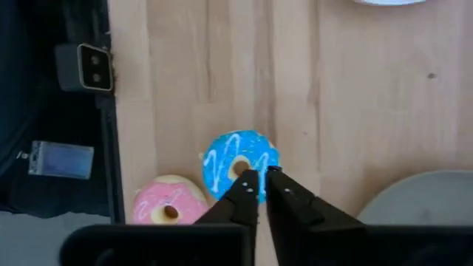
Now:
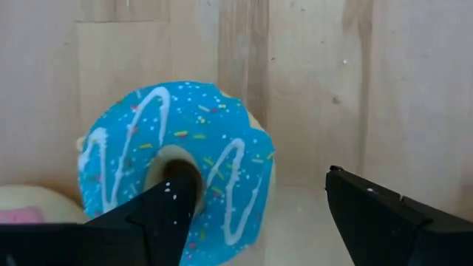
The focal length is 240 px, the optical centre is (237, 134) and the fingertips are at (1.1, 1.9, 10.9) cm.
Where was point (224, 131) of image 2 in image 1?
[260, 149]
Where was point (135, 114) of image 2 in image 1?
[227, 144]
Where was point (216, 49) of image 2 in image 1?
[253, 113]
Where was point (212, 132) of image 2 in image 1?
[256, 150]
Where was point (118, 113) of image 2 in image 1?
[220, 144]
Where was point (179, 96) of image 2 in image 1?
[243, 137]
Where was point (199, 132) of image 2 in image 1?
[251, 150]
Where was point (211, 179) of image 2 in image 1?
[255, 167]
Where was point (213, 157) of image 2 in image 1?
[256, 159]
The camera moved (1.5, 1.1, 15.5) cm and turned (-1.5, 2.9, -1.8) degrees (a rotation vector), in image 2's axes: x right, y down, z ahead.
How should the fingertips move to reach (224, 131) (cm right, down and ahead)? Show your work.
Match in image 1: (260, 149)
Lens distortion: small
Corrected for the turn = (260, 149) rotated by (1.5, -2.9, 1.8) degrees = (247, 143)
Shift in x = 247 − 224 = 23 px
Pixels from centre = 247 − 237 = 10 px
Depth = (focal length × move right − pixels from centre × move ahead) / shift = (240 × 1.5 − 10 × 15.5) / 23 = (360 − 155) / 23 = 205 / 23 = 8.9 cm
Right of the camera = (x − centre x) × depth / focal length = (224 − 237) × 8.9 / 240 = -0.5 cm
Down from the camera = (y − centre y) × depth / focal length = (131 − 134) × 8.9 / 240 = -0.1 cm
From the fingertips = (right, down, depth) − fingertips = (-0.5, -0.1, 8.9) − (1.1, 1.9, 10.9) = (-1.6, -2.0, -2.0) cm
Between the fingers? no
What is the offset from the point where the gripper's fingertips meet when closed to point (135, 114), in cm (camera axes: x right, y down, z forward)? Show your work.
Match in image 1: (227, 144)
Lens distortion: small
Corrected for the turn = (227, 144) rotated by (1.5, -2.9, 1.8) degrees = (215, 137)
Shift in x = 215 − 135 = 80 px
Pixels from centre = 215 − 237 = -22 px
Depth = (focal length × move right − pixels from centre × move ahead) / shift = (240 × 1.5 − (-22) × 15.5) / 80 = (360 − (-341)) / 80 = 701 / 80 = 8.8 cm
Right of the camera = (x − centre x) × depth / focal length = (135 − 237) × 8.8 / 240 = -3.7 cm
Down from the camera = (y − centre y) × depth / focal length = (114 − 134) × 8.8 / 240 = -0.7 cm
From the fingertips = (right, down, depth) − fingertips = (-3.7, -0.7, 8.8) − (1.1, 1.9, 10.9) = (-4.8, -2.6, -2.1) cm
Between the fingers? no
